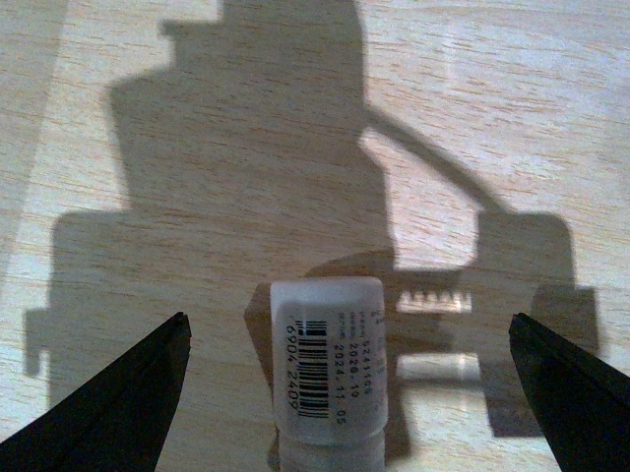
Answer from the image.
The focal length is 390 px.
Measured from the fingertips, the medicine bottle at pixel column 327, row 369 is 1.4 cm away.
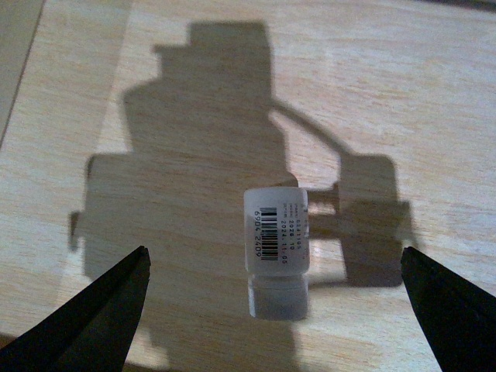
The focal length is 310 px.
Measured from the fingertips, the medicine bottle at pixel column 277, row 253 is 2.9 cm away.
